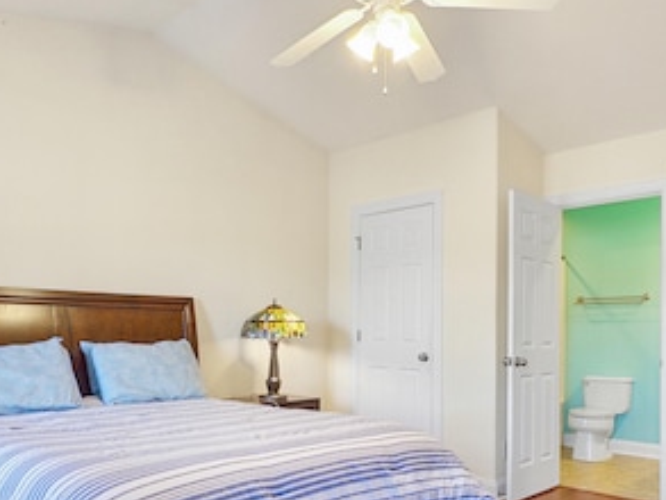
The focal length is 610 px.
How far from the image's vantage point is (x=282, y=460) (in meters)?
1.92

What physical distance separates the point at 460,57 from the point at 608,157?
50.7 inches

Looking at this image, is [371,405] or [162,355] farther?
[371,405]

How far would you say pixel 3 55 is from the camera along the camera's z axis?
11.8 ft

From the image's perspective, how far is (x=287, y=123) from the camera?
4891 millimetres

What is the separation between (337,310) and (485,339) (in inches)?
54.9

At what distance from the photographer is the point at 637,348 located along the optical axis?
17.8ft

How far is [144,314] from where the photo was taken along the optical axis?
12.7 ft

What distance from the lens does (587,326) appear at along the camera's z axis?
5753 mm

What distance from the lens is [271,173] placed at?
188 inches

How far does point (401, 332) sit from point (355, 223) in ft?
3.17

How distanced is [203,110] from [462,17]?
1.84m

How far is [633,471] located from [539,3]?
12.6ft

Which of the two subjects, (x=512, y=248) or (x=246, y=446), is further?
(x=512, y=248)

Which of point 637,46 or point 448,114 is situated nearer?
point 637,46

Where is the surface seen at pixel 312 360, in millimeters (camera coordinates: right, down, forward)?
(-163, 911, 4831)

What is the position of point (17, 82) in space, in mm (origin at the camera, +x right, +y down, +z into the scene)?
(-1775, -900, 3630)

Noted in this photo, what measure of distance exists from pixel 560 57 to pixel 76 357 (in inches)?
128

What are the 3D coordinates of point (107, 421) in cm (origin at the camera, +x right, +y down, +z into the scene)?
(-99, 77, 262)

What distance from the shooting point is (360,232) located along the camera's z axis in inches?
192

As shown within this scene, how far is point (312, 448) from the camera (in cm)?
207

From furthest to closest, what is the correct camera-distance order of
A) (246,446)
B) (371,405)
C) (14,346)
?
1. (371,405)
2. (14,346)
3. (246,446)

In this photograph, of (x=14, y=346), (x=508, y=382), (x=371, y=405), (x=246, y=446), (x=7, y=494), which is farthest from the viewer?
(x=371, y=405)
